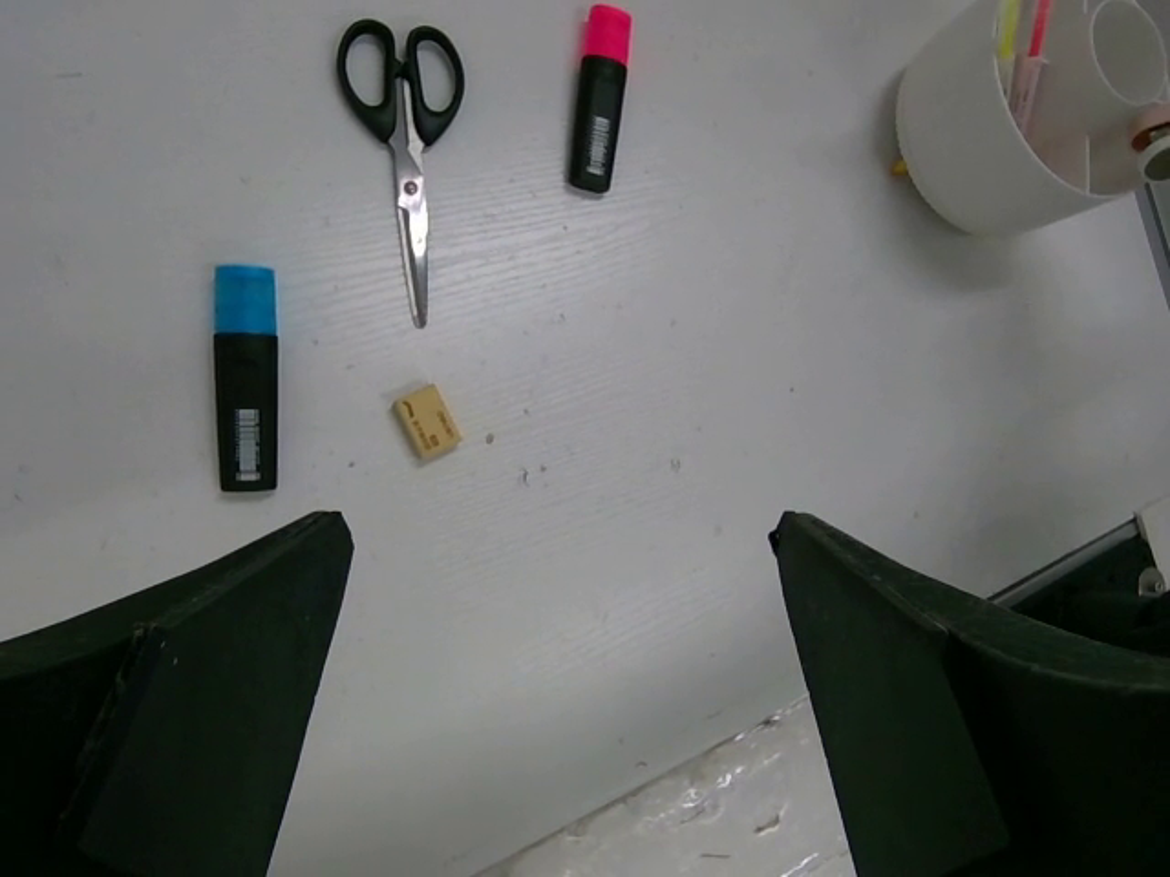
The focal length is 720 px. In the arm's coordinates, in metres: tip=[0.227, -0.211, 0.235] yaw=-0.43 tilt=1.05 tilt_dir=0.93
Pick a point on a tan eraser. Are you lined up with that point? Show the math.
Tan eraser: at (425, 424)
Where the gripper would land if lowered vertically: (429, 532)
Offset right in the picture ≈ -0.005 m
Offset up in the picture ≈ 0.054 m
Picture right, in the arm's axes = (cos(yaw), sin(yaw)) = (cos(-0.43), sin(-0.43)) = (0.909, -0.417)
Picture up, in the arm's axes = (-sin(yaw), cos(yaw)) = (0.417, 0.909)
Move = offset right × picture right + offset up × picture up = -0.005 × (0.909, -0.417) + 0.054 × (0.417, 0.909) = (0.018, 0.051) m
New position = tip + move = (0.227, -0.211) + (0.018, 0.051) = (0.245, -0.160) m
Length of the move = √(0.018² + 0.051²) = 0.054 m
Lined up (within 0.02 m)? 0.054 ≥ 0.02, so no
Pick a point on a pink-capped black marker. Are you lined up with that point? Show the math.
Pink-capped black marker: at (595, 99)
Where the gripper would land if lowered vertically: (429, 532)
Offset right in the picture ≈ 0.083 m
Offset up in the picture ≈ 0.238 m
Picture right, in the arm's axes = (cos(yaw), sin(yaw)) = (cos(-0.43), sin(-0.43)) = (0.909, -0.417)
Picture up, in the arm's axes = (-sin(yaw), cos(yaw)) = (0.417, 0.909)
Move = offset right × picture right + offset up × picture up = 0.083 × (0.909, -0.417) + 0.238 × (0.417, 0.909) = (0.175, 0.182) m
New position = tip + move = (0.227, -0.211) + (0.175, 0.182) = (0.402, -0.029) m
Length of the move = √(0.175² + 0.182²) = 0.252 m
Lined up (within 0.02 m)? 0.252 ≥ 0.02, so no
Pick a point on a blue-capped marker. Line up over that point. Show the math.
Blue-capped marker: at (245, 379)
Where the gripper would land if lowered vertically: (429, 532)
Offset right in the picture ≈ -0.086 m
Offset up in the picture ≈ 0.070 m
Picture right, in the arm's axes = (cos(yaw), sin(yaw)) = (cos(-0.43), sin(-0.43)) = (0.909, -0.417)
Picture up, in the arm's axes = (-sin(yaw), cos(yaw)) = (0.417, 0.909)
Move = offset right × picture right + offset up × picture up = -0.086 × (0.909, -0.417) + 0.070 × (0.417, 0.909) = (-0.049, 0.099) m
New position = tip + move = (0.227, -0.211) + (-0.049, 0.099) = (0.178, -0.112) m
Length of the move = √((-0.049)² + 0.099²) = 0.110 m
Lined up before moving (within 0.02 m)? 0.110 ≥ 0.02, so no
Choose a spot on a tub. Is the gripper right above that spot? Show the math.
Tub: at (988, 147)
Where the gripper would land if lowered vertically: (429, 532)
Offset right in the picture ≈ 0.305 m
Offset up in the picture ≈ 0.219 m
Picture right, in the arm's axes = (cos(yaw), sin(yaw)) = (cos(-0.43), sin(-0.43)) = (0.909, -0.417)
Picture up, in the arm's axes = (-sin(yaw), cos(yaw)) = (0.417, 0.909)
Move = offset right × picture right + offset up × picture up = 0.305 × (0.909, -0.417) + 0.219 × (0.417, 0.909) = (0.369, 0.072) m
New position = tip + move = (0.227, -0.211) + (0.369, 0.072) = (0.596, -0.139) m
Length of the move = √(0.369² + 0.072²) = 0.376 m
Lined up (within 0.02 m)? 0.376 ≥ 0.02, so no
